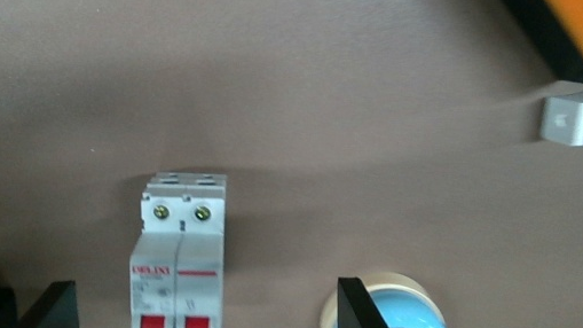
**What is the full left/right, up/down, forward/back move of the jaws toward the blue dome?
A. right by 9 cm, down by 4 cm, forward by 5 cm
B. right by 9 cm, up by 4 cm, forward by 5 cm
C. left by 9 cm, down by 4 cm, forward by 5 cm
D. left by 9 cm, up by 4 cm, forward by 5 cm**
A.

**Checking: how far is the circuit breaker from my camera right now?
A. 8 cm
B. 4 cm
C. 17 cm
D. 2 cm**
C.

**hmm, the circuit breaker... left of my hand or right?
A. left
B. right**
A.

